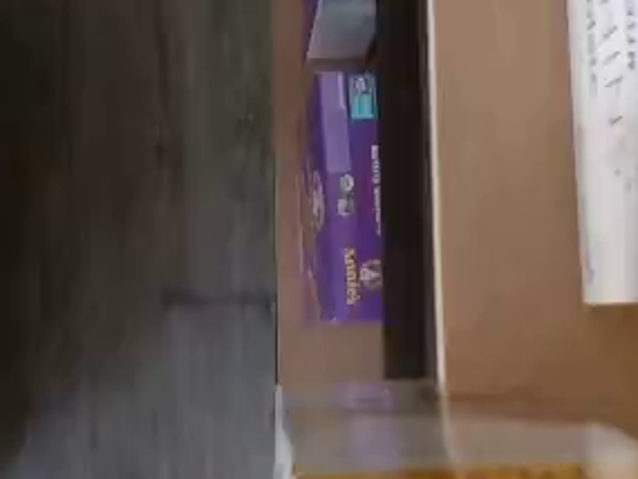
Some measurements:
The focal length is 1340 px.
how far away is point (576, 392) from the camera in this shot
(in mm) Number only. 285
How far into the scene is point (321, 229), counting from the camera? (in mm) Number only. 763
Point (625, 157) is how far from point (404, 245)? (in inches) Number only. 3.1
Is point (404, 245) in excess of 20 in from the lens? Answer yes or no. no
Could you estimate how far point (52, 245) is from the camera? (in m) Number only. 0.999
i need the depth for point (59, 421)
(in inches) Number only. 38.9
